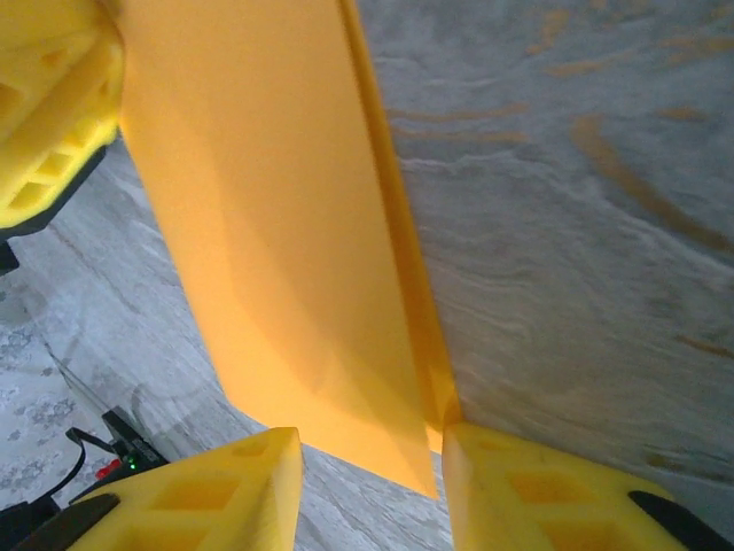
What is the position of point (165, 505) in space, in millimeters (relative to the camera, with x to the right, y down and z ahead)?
(-30, 33, 65)

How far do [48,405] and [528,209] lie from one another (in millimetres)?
723

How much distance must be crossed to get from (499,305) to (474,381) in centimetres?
1.9

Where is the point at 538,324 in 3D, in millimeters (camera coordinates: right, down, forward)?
(26, 7, 68)

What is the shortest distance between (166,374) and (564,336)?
21.7 cm

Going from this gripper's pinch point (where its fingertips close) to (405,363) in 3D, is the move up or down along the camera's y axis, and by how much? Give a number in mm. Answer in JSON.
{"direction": "up", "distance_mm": 18}

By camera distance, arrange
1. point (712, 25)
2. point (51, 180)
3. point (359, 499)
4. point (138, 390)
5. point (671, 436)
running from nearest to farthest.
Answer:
point (712, 25)
point (671, 436)
point (51, 180)
point (359, 499)
point (138, 390)

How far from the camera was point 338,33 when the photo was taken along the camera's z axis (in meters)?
0.067

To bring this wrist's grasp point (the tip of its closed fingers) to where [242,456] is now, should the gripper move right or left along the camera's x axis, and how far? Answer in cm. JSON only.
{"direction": "left", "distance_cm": 2.3}

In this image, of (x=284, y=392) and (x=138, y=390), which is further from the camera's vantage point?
(x=138, y=390)

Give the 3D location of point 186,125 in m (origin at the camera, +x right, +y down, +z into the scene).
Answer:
(-0.043, -0.035, 0.105)

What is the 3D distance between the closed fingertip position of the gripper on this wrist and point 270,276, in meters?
0.047

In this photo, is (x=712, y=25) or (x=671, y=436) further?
(x=671, y=436)

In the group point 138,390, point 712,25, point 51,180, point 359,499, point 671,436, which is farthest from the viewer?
point 138,390

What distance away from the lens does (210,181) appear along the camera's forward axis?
0.109m

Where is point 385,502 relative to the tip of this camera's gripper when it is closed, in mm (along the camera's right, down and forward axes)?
(4, 31, 37)

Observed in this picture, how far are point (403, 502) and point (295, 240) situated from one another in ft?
0.261

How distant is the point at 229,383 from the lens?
0.168m

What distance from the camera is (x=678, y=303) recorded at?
54 mm

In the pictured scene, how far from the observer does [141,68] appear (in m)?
0.106

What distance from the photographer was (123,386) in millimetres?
338

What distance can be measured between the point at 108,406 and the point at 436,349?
476mm

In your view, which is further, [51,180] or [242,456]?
[51,180]

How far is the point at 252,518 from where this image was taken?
60mm

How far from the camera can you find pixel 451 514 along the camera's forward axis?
8.6 cm

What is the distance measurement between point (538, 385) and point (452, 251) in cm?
2.6

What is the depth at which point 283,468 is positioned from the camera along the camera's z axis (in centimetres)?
7.7
